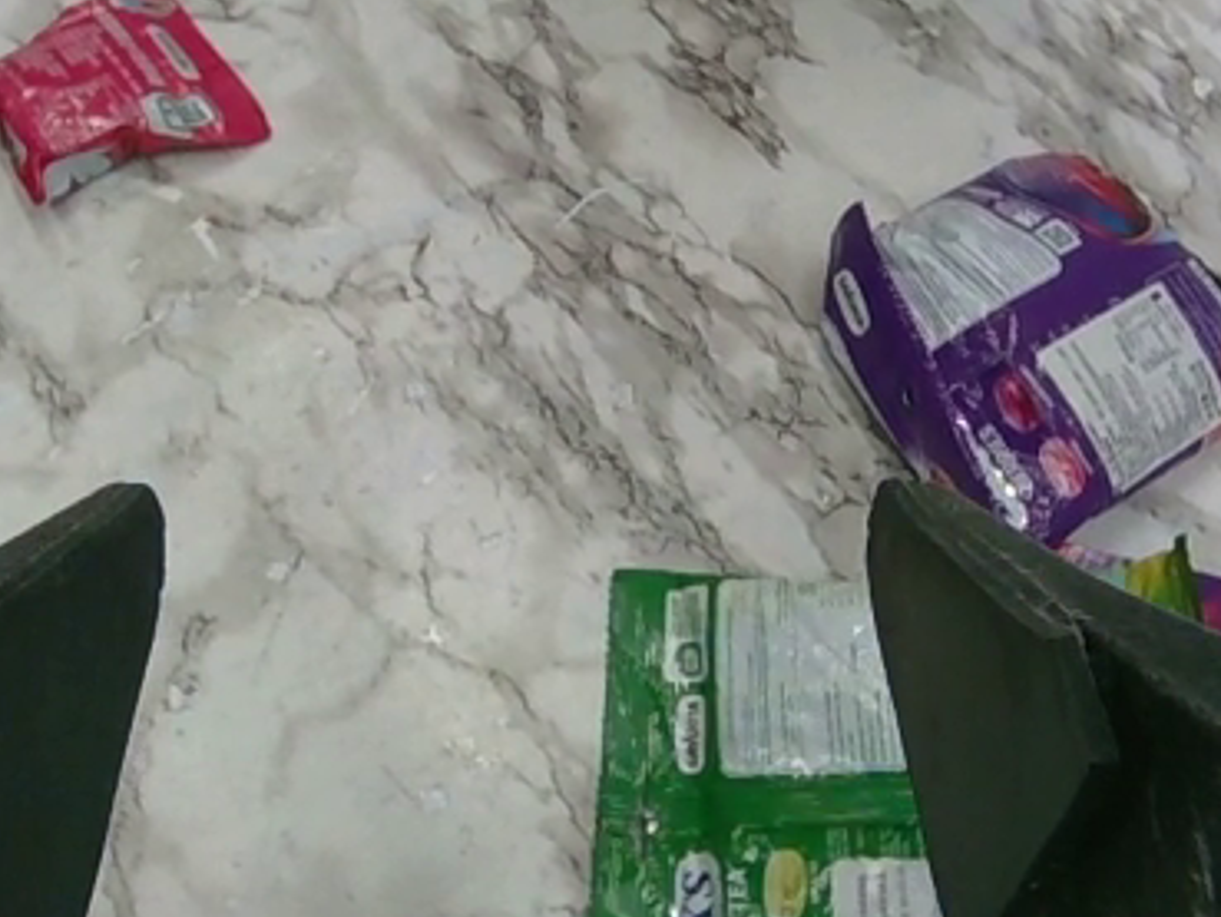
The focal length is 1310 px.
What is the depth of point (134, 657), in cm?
13.7
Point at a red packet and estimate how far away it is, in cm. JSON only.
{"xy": [117, 81], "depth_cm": 46.3}
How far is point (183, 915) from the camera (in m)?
0.34
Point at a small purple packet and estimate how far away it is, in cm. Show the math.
Position in the image: (1027, 336)
Opposite edges: (959, 188), (1139, 486)
Span in the image = sqrt((1139 - 959)^2 + (486 - 188)^2) = 348 px
True span: about 11.4 cm
Depth = focal length * true span / span in the image = 1310 * 11.4 / 348 = 42.9 cm
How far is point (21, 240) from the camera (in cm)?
44.9
